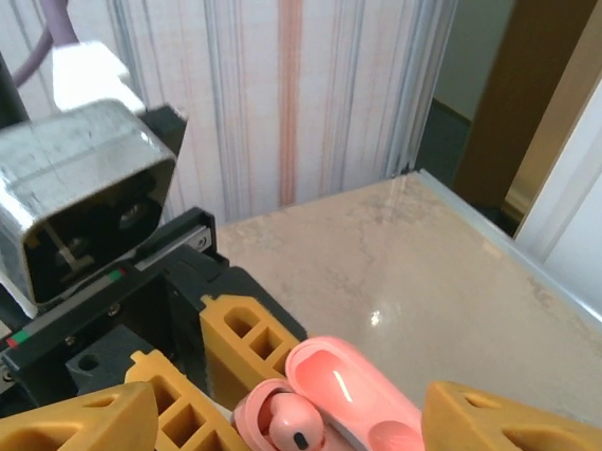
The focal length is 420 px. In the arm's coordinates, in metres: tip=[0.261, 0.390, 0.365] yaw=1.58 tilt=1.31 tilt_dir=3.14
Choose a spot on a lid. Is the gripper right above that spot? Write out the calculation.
Lid: at (330, 374)
Where the gripper would land: (286, 449)
Gap right in the image ~ 0.012 m
Gap up in the image ~ 0.019 m
Image right, in the arm's axes = (cos(yaw), sin(yaw)) = (cos(1.58), sin(1.58)) = (-0.009, 1.000)
Image up, in the arm's axes = (-sin(yaw), cos(yaw)) = (-1.000, -0.009)
Move = gap right * image right + gap up * image up = 0.012 * (-0.009, 1.000) + 0.019 * (-1.000, -0.009) = (-0.019, 0.012) m
Target = tip + move = (0.261, 0.390) + (-0.019, 0.012) = (0.242, 0.402) m
Length of the move = sqrt((-0.019)**2 + 0.012**2) = 0.022 m
Lined up (within 0.02 m)? 0.022 >= 0.02, so no
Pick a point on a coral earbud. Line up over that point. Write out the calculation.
Coral earbud: at (297, 425)
Where the gripper would land: (286, 449)
Gap right in the image ~ 0.003 m
Gap up in the image ~ 0.005 m
Image right, in the arm's axes = (cos(yaw), sin(yaw)) = (cos(1.58), sin(1.58)) = (-0.009, 1.000)
Image up, in the arm's axes = (-sin(yaw), cos(yaw)) = (-1.000, -0.009)
Move = gap right * image right + gap up * image up = 0.003 * (-0.009, 1.000) + 0.005 * (-1.000, -0.009) = (-0.005, 0.003) m
Target = tip + move = (0.261, 0.390) + (-0.005, 0.003) = (0.256, 0.393) m
Length of the move = sqrt((-0.005)**2 + 0.003**2) = 0.006 m
Already lined up (within 0.02 m)? 0.006 < 0.02, so yes
